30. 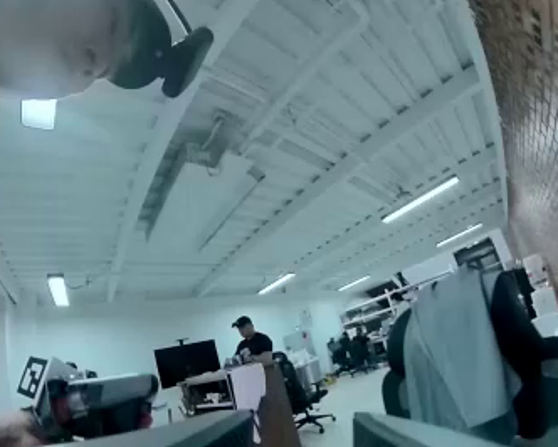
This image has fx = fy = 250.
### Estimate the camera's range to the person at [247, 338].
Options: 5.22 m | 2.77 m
2.77 m

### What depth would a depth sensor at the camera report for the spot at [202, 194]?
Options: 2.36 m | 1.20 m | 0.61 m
2.36 m

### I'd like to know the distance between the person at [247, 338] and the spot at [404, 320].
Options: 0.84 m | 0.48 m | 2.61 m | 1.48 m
2.61 m

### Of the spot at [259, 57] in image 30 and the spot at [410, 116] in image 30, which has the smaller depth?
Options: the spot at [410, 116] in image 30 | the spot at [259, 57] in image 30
the spot at [259, 57] in image 30

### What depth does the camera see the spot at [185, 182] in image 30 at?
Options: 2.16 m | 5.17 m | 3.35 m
2.16 m

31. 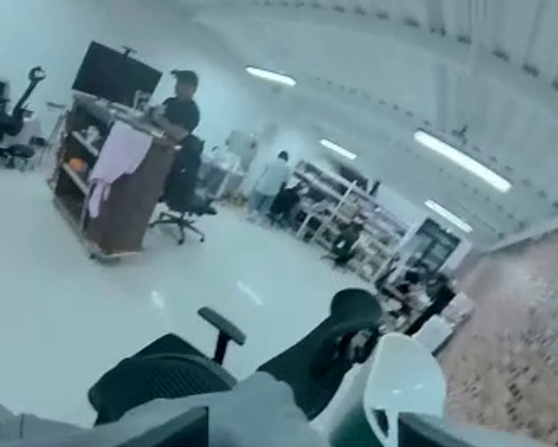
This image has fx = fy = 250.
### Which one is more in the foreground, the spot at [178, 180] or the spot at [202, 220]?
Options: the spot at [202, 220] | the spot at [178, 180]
the spot at [178, 180]

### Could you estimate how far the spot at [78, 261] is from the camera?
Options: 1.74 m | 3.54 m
1.74 m

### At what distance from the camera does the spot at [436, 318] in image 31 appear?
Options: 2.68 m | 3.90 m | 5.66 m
2.68 m

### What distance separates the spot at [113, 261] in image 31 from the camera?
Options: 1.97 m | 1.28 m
1.97 m

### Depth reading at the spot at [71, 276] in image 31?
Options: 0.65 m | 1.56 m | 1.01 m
1.56 m

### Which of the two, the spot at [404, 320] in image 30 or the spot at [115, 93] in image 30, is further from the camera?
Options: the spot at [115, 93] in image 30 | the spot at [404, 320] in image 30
the spot at [115, 93] in image 30

